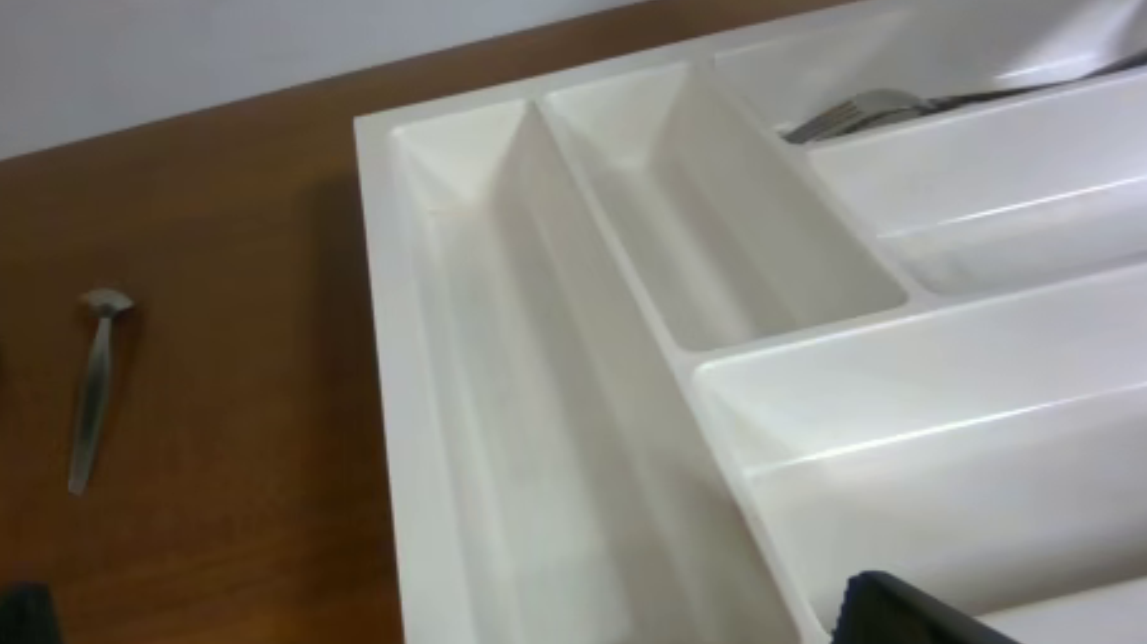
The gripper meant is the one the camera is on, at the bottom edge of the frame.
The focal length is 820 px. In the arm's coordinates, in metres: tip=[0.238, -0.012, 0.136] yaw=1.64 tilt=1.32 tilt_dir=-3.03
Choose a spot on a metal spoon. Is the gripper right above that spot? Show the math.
Metal spoon: at (107, 301)
Where the gripper would land: below the picture
Offset right in the picture ≈ -0.202 m
Offset up in the picture ≈ 0.271 m
Picture right, in the arm's axes = (cos(yaw), sin(yaw)) = (cos(1.64), sin(1.64)) = (-0.069, 0.998)
Picture up, in the arm's axes = (-sin(yaw), cos(yaw)) = (-0.998, -0.069)
Move = offset right * picture right + offset up * picture up = -0.202 * (-0.069, 0.998) + 0.271 * (-0.998, -0.069) = (-0.257, -0.220) m
Target = tip + move = (0.238, -0.012) + (-0.257, -0.220) = (-0.019, -0.232) m
Distance to move = sqrt((-0.257)^2 + (-0.220)^2) = 0.338 m
Lined up (within 0.02 m)? 0.338 >= 0.02, so no
